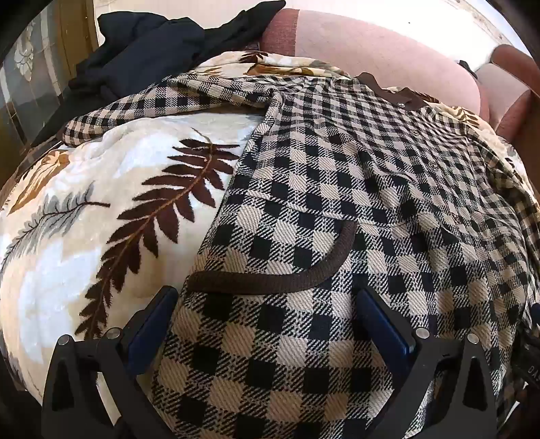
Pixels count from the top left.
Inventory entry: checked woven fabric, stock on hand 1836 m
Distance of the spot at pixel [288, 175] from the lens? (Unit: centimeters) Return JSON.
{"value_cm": 14.9}
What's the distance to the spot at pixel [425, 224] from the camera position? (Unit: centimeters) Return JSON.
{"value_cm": 11.5}
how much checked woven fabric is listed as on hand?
1836 m
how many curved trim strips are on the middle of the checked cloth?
There is one curved strip.
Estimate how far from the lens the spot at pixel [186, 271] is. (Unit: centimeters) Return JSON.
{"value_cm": 11.4}
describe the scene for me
A black-and-beige checked cloth item is spread over a patterned cream cover, with a dark cloth draped at the upper left. Pink upholstered surfaces are visible at the back. Black gripper parts show along the bottom edge.
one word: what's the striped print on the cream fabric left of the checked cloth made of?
Leaves
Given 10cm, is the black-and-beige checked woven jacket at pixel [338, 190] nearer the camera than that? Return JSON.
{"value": false}
